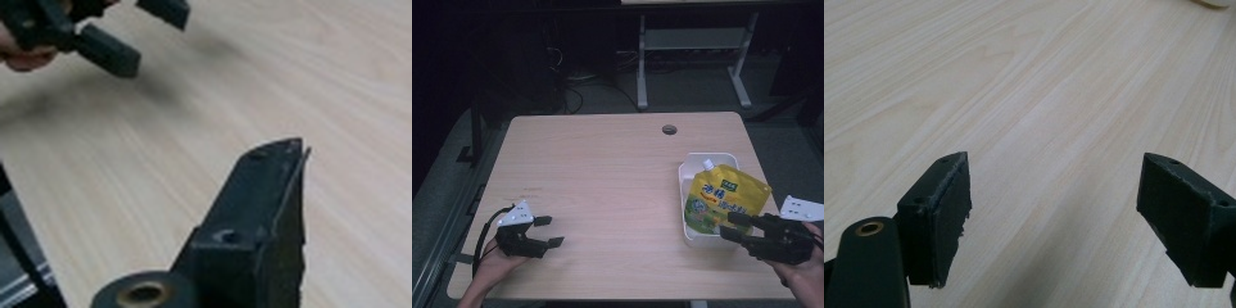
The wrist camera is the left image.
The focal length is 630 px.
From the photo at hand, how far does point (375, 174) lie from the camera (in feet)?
1.141

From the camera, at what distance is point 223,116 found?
0.454 meters

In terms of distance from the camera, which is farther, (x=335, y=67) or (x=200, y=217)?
(x=335, y=67)

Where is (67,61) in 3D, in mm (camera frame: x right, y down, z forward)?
(-121, -85, 619)

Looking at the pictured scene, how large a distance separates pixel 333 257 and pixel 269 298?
0.253m

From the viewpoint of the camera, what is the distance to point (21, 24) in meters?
0.434

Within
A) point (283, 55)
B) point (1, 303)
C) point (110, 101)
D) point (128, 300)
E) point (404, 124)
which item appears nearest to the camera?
point (128, 300)

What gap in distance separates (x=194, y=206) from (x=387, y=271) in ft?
0.448

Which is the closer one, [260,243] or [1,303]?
[260,243]

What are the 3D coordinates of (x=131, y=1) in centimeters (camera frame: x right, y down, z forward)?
(-7.2, -15.7, 67.5)

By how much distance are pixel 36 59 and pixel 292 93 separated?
8.05 inches

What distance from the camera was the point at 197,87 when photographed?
49.7cm

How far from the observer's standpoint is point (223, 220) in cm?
7.7

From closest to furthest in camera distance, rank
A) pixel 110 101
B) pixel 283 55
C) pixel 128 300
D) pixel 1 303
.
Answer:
pixel 128 300 < pixel 283 55 < pixel 110 101 < pixel 1 303

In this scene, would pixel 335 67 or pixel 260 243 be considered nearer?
pixel 260 243

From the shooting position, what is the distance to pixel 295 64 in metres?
0.468

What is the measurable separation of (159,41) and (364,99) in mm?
237

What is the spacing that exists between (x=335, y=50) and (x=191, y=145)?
0.422ft

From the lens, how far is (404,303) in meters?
0.279

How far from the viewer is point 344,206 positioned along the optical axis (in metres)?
0.341

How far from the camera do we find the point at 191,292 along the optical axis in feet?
0.226

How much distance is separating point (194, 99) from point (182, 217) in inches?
4.87

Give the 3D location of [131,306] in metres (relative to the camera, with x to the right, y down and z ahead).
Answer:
(-0.007, 0.016, 0.069)
